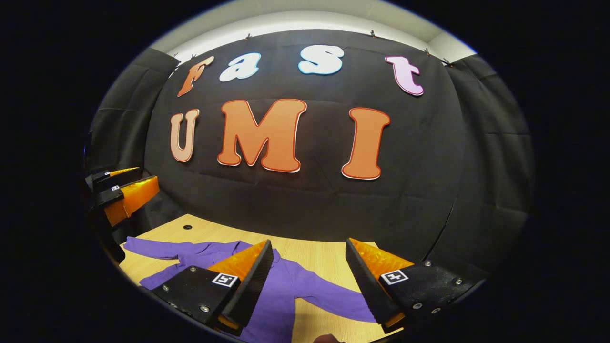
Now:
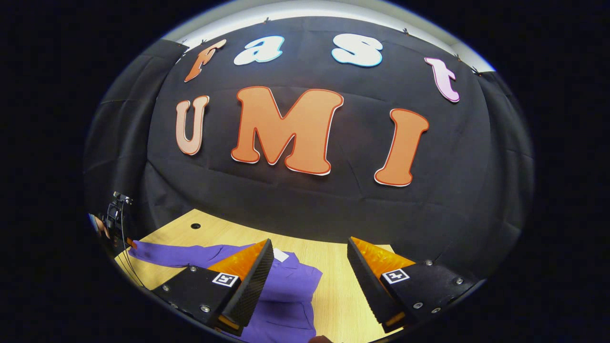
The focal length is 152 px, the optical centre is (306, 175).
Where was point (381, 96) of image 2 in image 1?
[341, 99]
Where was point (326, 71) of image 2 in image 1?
[293, 82]
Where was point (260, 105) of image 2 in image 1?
[240, 115]
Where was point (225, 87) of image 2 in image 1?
[212, 102]
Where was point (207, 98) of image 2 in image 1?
[197, 111]
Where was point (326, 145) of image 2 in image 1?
[294, 145]
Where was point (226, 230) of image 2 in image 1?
[215, 230]
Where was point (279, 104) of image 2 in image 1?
[255, 114]
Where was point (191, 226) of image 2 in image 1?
[183, 227]
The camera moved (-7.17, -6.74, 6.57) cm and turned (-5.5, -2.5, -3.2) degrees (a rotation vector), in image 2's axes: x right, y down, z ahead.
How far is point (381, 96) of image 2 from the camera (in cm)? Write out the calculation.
Match in image 1: (341, 99)
Lens distortion: too large to triangulate
Estimated depth ≈ 37.9 cm
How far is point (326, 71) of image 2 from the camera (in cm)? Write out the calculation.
Match in image 1: (293, 82)
Lens distortion: too large to triangulate
Estimated depth ≈ 37.8 cm
